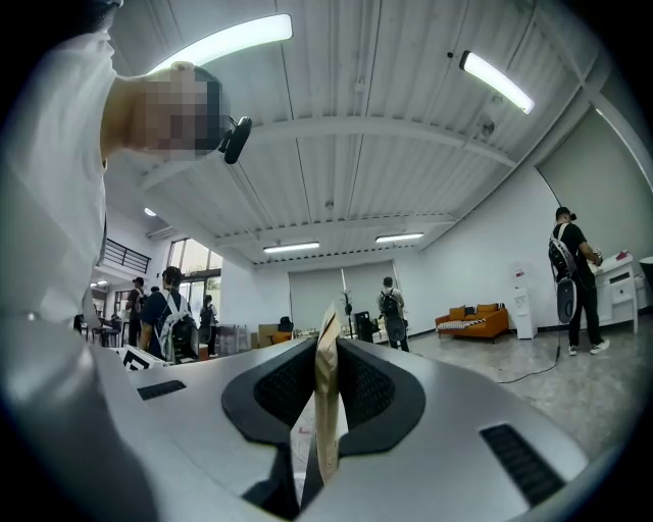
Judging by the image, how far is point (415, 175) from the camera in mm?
2004

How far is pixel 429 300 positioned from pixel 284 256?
15.513 feet

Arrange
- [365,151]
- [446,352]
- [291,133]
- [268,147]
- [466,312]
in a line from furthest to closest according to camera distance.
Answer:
[466,312] → [446,352] → [365,151] → [268,147] → [291,133]

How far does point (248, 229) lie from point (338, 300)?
324.1 cm

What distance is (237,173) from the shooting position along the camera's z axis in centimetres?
165.9

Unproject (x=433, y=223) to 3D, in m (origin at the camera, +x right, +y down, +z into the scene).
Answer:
(2.401, -0.873, 3.058)

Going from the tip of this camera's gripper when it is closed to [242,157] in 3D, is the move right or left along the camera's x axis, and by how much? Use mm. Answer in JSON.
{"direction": "left", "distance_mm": 992}

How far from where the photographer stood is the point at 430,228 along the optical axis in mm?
3748

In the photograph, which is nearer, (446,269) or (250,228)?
(250,228)

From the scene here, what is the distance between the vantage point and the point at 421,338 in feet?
12.056

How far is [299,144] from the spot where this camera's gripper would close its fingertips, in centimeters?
194.5

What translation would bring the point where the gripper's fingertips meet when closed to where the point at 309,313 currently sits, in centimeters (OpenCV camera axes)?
(-54.9, 153.9, 449.1)

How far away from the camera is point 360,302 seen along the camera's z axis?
4664 mm

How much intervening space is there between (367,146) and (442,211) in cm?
261.3

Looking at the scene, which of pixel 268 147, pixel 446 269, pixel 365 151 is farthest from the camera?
pixel 446 269

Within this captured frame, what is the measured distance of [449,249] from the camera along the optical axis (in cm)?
347.3

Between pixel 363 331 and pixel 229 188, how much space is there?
13.837 feet

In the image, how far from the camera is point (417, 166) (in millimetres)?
1834

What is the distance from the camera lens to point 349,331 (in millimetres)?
4245

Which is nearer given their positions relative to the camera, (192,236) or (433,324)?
(192,236)

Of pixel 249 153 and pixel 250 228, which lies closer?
pixel 249 153

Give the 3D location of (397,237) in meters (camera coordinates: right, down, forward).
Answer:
(1.539, -0.553, 3.206)

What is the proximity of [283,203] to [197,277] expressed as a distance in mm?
5244

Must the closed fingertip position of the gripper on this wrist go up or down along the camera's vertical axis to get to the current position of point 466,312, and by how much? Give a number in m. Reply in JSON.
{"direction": "down", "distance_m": 1.134}

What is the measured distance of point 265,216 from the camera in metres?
2.617

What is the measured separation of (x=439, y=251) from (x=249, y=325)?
19.910 ft

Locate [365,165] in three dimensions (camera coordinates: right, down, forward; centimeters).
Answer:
(50.7, -128.6, 182.6)
